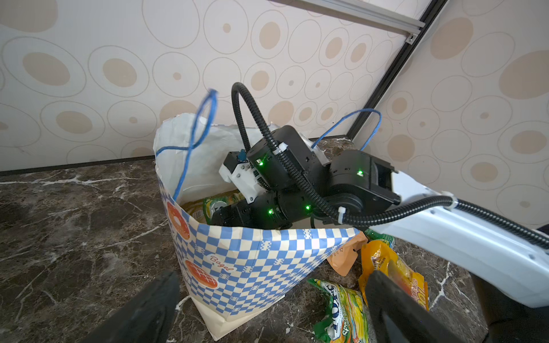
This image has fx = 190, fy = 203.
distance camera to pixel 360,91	79 centimeters
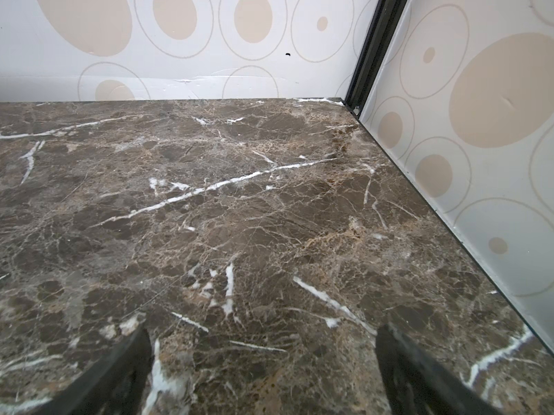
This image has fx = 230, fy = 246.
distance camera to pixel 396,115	40 centimeters
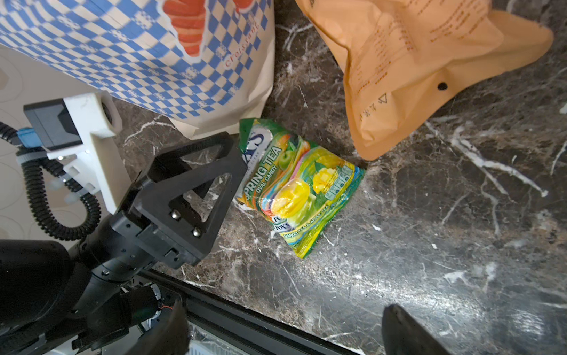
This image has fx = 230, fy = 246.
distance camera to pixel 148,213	16 centimeters
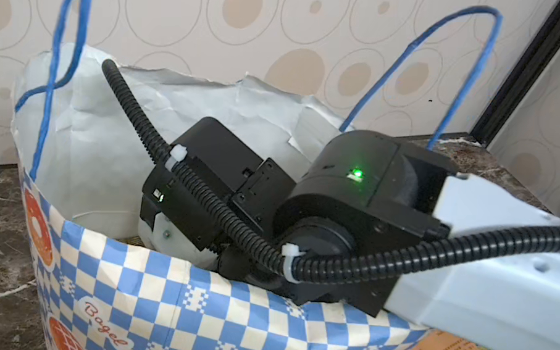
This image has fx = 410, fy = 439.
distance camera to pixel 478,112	94 centimeters
